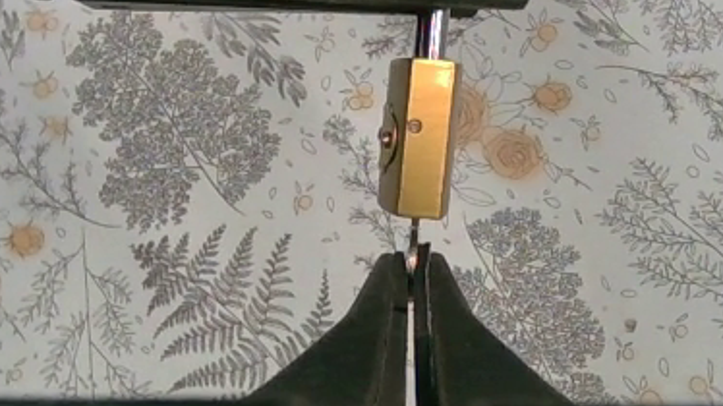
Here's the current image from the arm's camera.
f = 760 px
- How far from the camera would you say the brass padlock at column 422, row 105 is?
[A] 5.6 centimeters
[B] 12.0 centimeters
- B
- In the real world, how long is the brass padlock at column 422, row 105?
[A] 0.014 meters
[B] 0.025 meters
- B
